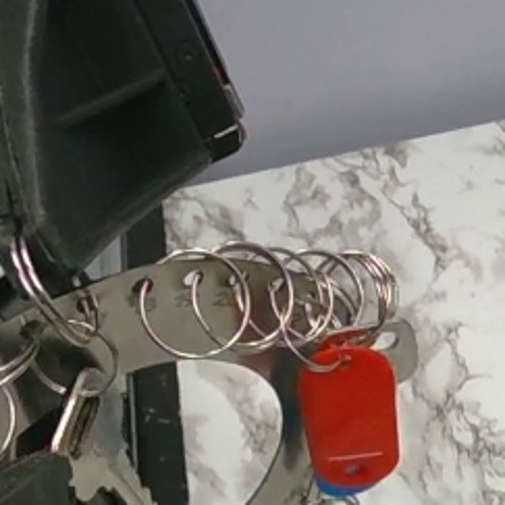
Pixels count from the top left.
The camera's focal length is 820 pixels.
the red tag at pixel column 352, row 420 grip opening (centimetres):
2.1
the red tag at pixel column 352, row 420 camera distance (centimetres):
18.7
